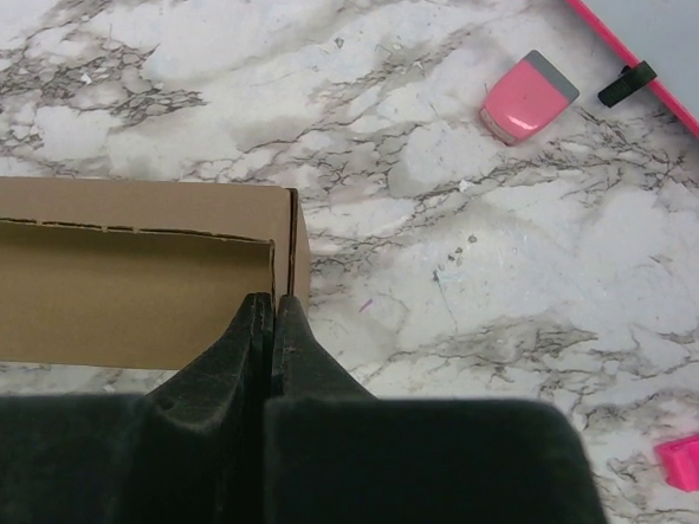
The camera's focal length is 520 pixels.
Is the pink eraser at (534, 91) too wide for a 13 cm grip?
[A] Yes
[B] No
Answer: [B] No
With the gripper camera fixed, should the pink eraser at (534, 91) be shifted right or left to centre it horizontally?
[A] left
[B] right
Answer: [A] left
